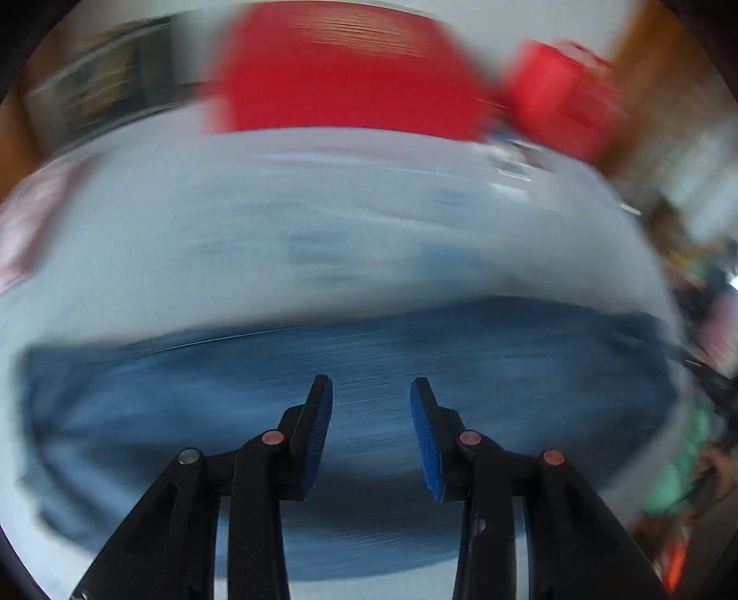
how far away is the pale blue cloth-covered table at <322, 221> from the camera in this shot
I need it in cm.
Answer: ~25.1 centimetres
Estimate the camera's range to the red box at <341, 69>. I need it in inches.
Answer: ~9.9 inches
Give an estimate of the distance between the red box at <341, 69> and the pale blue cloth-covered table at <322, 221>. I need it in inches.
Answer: ~8.2 inches
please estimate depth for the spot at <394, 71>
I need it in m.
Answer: ~0.260 metres
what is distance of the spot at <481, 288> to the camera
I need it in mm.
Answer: ~250 millimetres
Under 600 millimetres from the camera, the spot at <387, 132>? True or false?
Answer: true
